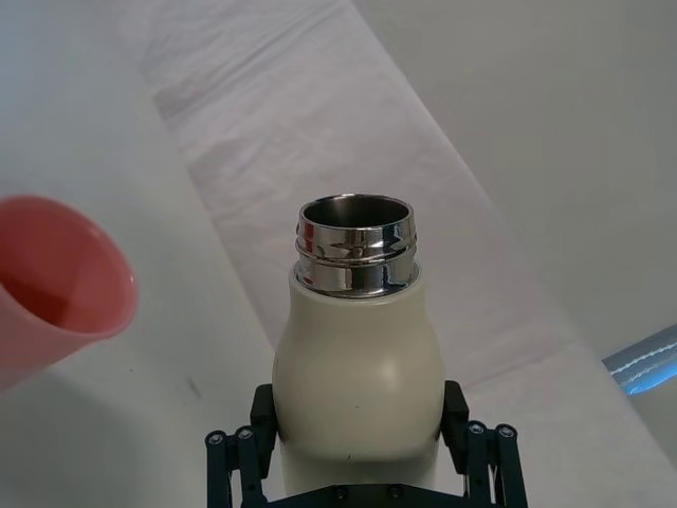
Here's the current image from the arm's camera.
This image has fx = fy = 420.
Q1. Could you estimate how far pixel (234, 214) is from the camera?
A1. 59.3 centimetres.

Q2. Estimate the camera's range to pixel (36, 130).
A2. 32.7 centimetres.

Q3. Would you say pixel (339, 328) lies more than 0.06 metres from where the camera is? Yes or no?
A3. Yes.

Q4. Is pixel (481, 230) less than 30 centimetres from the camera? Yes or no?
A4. No.

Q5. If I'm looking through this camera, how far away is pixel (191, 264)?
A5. 42.6 centimetres.

